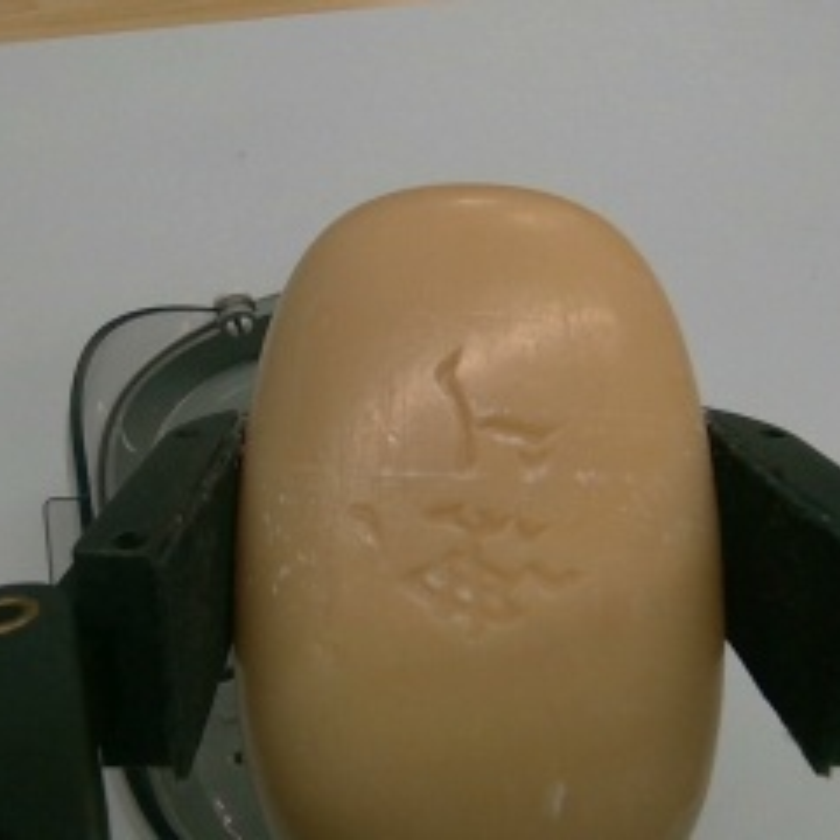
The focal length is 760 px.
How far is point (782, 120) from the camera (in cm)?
31.9
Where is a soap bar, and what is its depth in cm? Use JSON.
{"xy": [477, 586], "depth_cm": 7.6}
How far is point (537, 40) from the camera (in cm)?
33.8
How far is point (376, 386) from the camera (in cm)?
8.2
